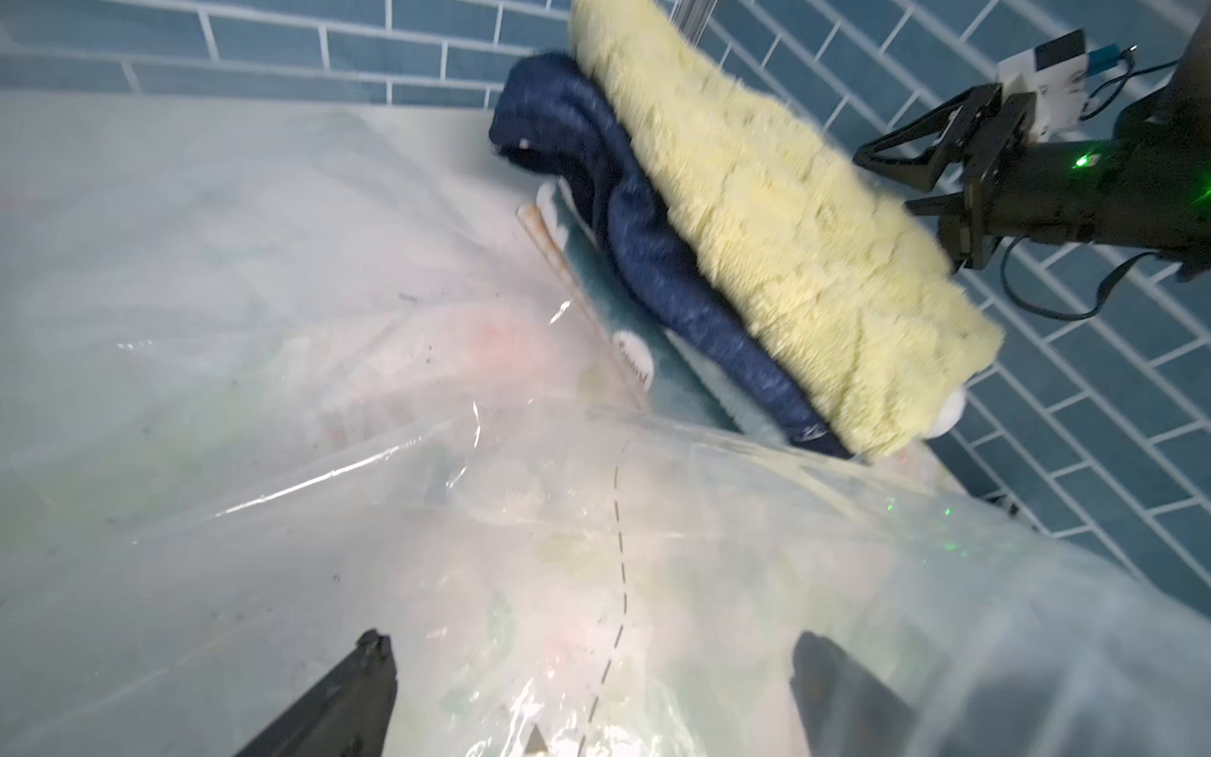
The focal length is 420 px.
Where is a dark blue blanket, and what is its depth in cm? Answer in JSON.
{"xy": [552, 108], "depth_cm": 28.9}
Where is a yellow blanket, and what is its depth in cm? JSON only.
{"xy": [830, 272], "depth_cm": 26.8}
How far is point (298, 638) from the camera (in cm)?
21.6
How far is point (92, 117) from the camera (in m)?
0.31
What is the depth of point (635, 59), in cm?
27.5
